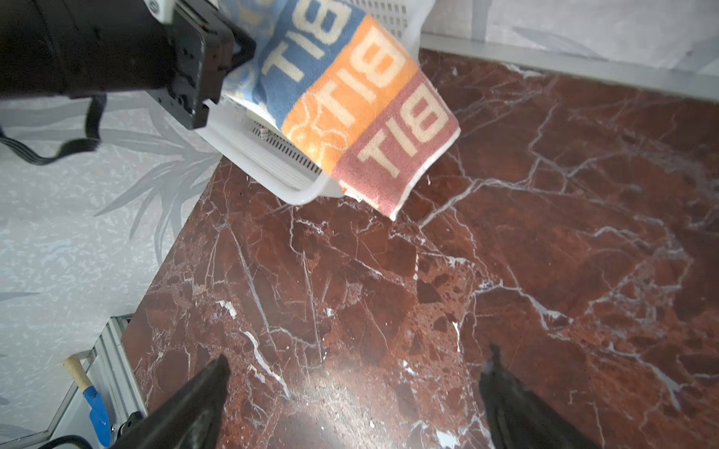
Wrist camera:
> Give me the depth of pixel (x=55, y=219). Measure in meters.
Roughly 0.43 meters.
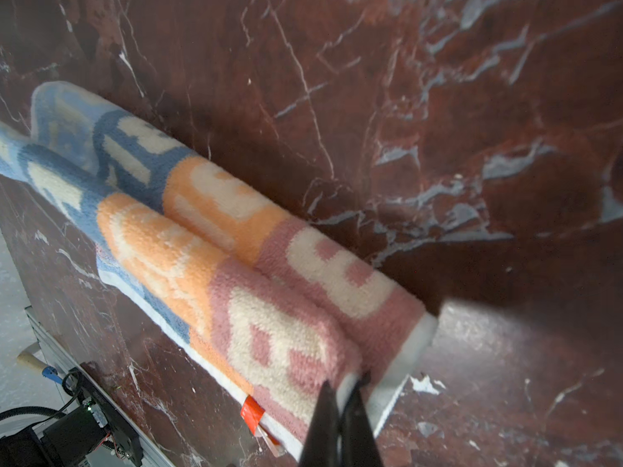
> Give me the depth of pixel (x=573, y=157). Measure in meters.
Roughly 0.07 meters.
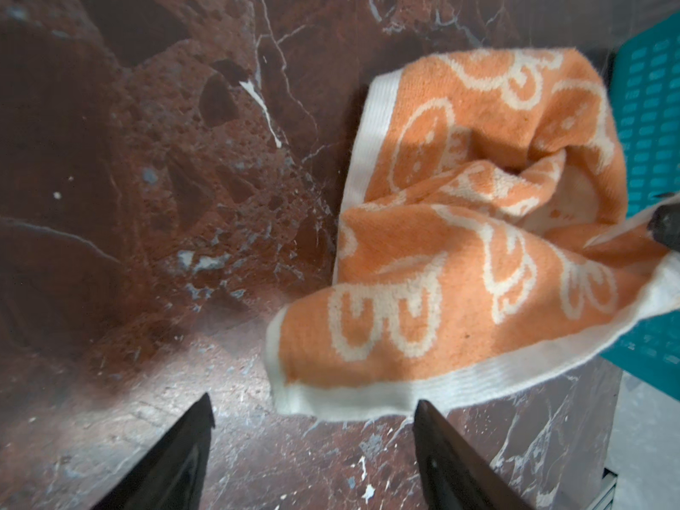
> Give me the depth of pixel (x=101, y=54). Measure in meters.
Roughly 0.08 meters.
